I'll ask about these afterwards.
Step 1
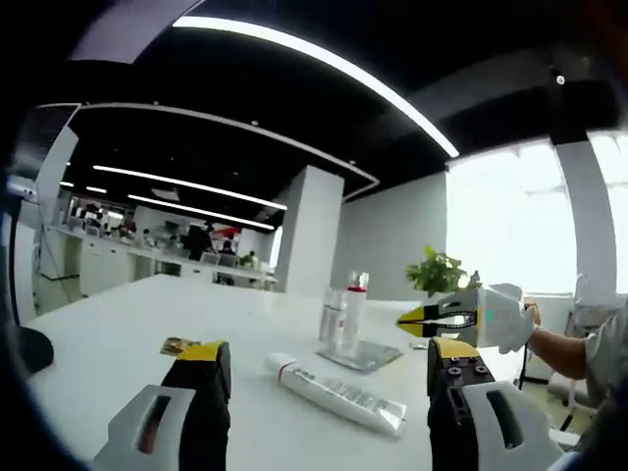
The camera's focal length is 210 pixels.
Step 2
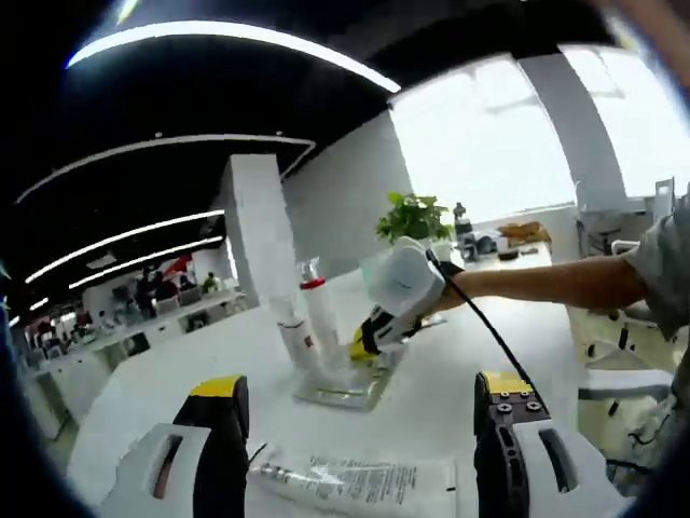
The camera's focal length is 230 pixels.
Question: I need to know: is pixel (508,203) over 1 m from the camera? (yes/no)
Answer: Yes

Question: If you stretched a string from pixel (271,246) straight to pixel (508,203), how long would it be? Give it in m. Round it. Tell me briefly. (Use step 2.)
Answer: roughly 2.7 m

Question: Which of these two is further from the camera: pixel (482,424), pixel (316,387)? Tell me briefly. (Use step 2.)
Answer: Pixel (316,387), it's more distant.

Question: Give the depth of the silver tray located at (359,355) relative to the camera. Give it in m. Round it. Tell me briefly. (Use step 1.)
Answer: The depth is 0.4 m.

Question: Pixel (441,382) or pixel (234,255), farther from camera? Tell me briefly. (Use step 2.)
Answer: Pixel (234,255) is further away.

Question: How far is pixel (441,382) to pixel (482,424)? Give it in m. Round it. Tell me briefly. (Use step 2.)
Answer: 0.2 m

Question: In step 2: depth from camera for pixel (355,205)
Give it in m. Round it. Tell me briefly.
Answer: 3.0 m.

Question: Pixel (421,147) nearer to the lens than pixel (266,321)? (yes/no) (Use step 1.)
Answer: No

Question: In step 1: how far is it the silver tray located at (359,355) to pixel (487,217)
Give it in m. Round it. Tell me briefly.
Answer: Around 2.4 m, point to point.

